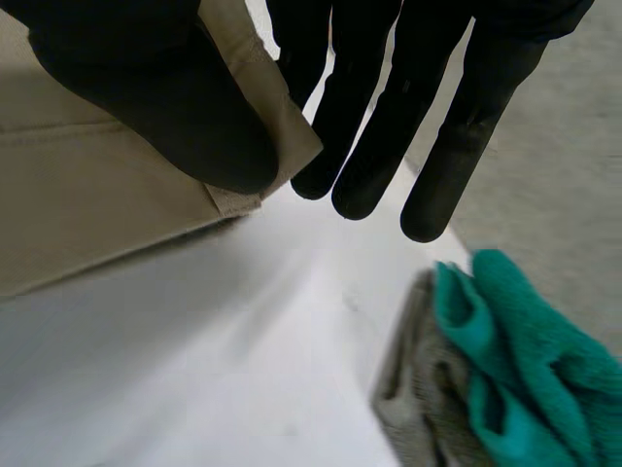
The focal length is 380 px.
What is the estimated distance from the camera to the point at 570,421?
20.4cm

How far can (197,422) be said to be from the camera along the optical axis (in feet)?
0.55

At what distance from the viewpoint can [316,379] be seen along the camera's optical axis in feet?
0.75

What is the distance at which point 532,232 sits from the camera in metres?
0.59

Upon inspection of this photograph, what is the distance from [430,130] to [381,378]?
43.6 cm

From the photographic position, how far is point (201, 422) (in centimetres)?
16.7

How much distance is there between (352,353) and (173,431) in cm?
14.0

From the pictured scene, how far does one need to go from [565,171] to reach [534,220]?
3.22 inches

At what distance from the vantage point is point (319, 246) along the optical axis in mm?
301

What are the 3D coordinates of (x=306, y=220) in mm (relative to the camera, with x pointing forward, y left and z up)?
(306, 1, 8)

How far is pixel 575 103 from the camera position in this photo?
509 mm

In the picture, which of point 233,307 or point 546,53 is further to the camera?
point 546,53

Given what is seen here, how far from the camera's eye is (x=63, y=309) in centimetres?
14.9

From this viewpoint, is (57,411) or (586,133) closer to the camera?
(57,411)

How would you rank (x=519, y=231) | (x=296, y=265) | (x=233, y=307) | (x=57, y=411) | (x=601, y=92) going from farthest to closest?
(x=519, y=231) > (x=601, y=92) > (x=296, y=265) > (x=233, y=307) > (x=57, y=411)

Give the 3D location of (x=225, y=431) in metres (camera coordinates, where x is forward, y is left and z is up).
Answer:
(0.173, 0.037, -0.092)

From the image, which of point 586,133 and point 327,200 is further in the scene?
point 586,133

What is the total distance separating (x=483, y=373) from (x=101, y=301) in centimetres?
21.9

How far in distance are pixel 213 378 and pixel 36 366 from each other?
7.3 centimetres

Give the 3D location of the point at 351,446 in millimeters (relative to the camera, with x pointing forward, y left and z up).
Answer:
(225, -26, -127)

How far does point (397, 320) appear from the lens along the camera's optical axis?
1.096 feet

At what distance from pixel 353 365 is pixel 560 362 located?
12.1 cm

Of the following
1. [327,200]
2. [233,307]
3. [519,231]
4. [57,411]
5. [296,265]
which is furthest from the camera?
[519,231]
